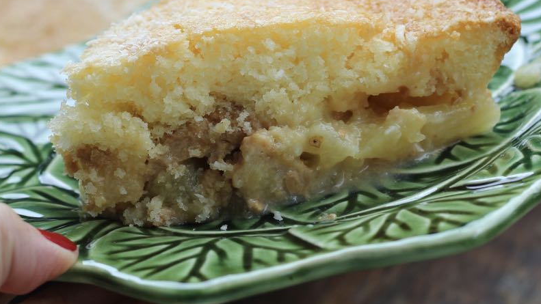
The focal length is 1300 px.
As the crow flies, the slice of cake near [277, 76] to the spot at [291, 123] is 1.4cm.
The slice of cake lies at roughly 34.9cm from the camera.
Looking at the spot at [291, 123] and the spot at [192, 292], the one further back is the spot at [291, 123].
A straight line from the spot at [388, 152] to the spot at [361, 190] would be 1.3cm long.
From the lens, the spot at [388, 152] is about 35.7cm away.
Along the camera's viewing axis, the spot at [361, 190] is 35.3cm out.
